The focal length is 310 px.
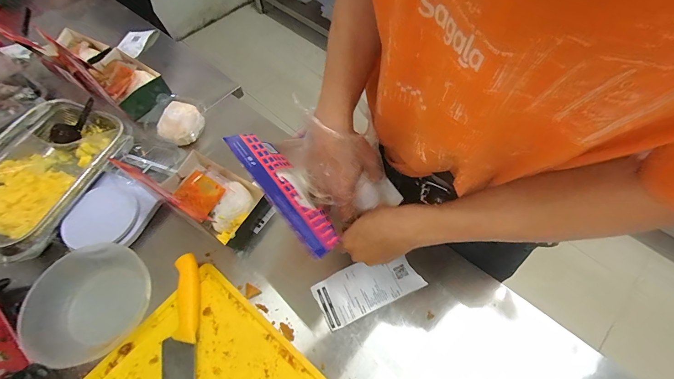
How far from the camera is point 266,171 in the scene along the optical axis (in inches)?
14.22

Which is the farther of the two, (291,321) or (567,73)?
(291,321)

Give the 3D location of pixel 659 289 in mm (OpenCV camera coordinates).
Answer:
(1465, 454, 1377)

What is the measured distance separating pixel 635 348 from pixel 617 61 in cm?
175.7

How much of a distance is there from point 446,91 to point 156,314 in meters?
0.514

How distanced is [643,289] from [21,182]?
2215mm

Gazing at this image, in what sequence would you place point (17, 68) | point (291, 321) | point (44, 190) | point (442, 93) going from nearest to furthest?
point (442, 93)
point (291, 321)
point (44, 190)
point (17, 68)

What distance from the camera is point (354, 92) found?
36.6cm

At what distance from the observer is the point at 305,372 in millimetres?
437

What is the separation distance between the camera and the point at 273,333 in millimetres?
465

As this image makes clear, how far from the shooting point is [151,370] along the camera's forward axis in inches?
17.05

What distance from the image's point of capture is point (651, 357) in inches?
49.33

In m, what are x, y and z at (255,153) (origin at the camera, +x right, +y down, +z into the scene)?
(-0.097, -0.043, 0.365)

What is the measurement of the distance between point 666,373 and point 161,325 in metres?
1.819

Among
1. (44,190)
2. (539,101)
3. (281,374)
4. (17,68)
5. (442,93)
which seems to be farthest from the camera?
(17,68)

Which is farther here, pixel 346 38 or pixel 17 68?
pixel 17 68

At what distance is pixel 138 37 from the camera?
2.662 ft

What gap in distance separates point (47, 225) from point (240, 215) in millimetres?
317

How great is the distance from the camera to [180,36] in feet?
6.199

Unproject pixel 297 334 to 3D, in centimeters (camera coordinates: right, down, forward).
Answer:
(-6.1, 22.5, 46.9)

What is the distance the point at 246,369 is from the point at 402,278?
0.267 meters

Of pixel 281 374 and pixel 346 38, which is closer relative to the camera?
pixel 346 38

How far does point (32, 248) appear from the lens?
49.5 centimetres
